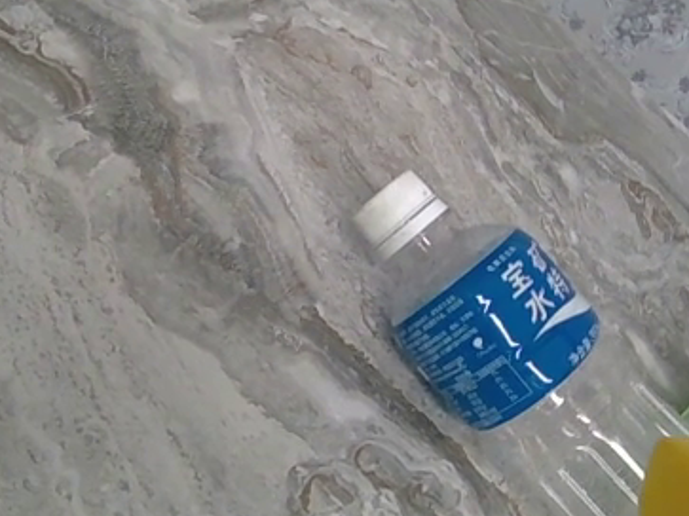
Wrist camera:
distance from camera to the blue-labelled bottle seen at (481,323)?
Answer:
25.6 centimeters
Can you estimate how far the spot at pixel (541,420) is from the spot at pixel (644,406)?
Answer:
7.2 centimeters
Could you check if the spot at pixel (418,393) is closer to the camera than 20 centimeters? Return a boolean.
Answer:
false
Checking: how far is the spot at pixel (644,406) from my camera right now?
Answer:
36.7 centimeters
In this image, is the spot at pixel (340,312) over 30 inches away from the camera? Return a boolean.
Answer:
false
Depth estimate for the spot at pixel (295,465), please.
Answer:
24.8 centimeters
